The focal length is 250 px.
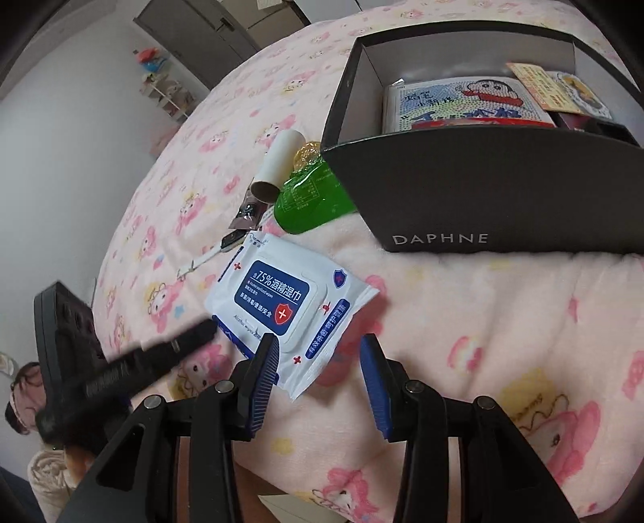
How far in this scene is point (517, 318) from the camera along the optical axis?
11.7 cm

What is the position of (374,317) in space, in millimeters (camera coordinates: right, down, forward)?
(39, 29, 171)

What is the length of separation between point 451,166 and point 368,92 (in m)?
0.15

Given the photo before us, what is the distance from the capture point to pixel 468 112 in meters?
0.15

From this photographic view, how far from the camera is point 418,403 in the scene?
68 millimetres

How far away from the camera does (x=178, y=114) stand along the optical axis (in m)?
1.79

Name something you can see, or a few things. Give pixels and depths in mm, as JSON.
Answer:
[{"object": "green bottle", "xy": [309, 197], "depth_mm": 225}, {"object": "dark open box marked DAPHNE", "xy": [482, 188], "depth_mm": 104}, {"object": "white-strapped watch", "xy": [229, 246], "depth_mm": 288}, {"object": "patterned pink blanket", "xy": [503, 322], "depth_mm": 122}, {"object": "cardboard tube", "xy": [278, 165], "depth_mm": 259}, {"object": "brown sachet", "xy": [247, 211], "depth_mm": 285}]

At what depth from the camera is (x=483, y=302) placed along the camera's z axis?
13.5 centimetres

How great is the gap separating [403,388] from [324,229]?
0.558ft

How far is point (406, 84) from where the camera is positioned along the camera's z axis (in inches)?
8.29

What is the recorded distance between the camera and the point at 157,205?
1.635 feet

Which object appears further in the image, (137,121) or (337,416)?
(137,121)

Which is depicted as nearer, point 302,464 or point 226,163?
point 302,464

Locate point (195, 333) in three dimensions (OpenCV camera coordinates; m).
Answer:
(-0.089, 0.042, 0.162)

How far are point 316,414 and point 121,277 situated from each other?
0.57 metres

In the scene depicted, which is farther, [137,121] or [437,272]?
[137,121]

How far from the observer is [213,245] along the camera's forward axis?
0.31m

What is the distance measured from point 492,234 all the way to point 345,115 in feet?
0.41
